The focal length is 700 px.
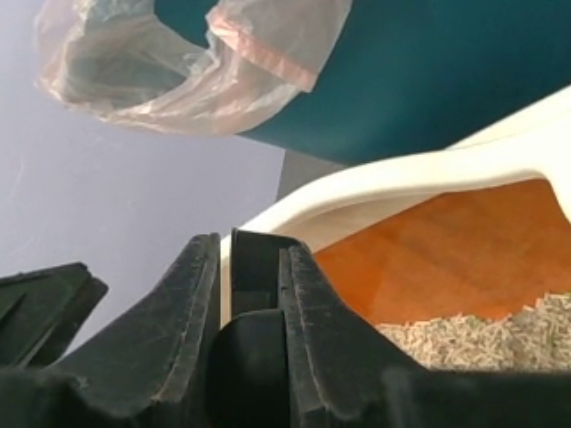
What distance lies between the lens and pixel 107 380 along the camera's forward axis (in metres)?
0.076

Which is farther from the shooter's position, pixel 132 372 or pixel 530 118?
pixel 530 118

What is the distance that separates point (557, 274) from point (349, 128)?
0.401 feet

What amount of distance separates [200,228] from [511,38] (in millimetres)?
606

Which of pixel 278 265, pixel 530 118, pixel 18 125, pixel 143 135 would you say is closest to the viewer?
pixel 278 265

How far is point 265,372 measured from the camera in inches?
3.98

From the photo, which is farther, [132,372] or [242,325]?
[242,325]

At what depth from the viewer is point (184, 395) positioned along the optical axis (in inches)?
2.94

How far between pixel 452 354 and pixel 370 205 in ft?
0.535

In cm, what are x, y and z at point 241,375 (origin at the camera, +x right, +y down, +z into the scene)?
(-0.6, 2.3, 10.1)

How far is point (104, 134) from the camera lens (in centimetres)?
85.2

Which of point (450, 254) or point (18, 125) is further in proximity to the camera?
point (18, 125)

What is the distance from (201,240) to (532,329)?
0.910 ft

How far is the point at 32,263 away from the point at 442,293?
0.538m

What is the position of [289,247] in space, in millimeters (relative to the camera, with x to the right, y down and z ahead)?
(1, 7, 140)

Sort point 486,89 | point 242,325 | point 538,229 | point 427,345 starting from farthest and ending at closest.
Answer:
1. point 427,345
2. point 486,89
3. point 538,229
4. point 242,325

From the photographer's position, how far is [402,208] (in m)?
0.306

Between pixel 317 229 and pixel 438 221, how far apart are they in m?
0.058

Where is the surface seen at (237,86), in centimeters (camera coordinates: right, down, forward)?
(-1.9, -5.1, 27.6)

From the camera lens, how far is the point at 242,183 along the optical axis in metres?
0.915

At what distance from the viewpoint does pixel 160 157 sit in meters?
0.876

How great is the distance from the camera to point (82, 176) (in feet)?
2.725

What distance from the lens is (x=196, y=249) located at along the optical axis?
0.137 meters
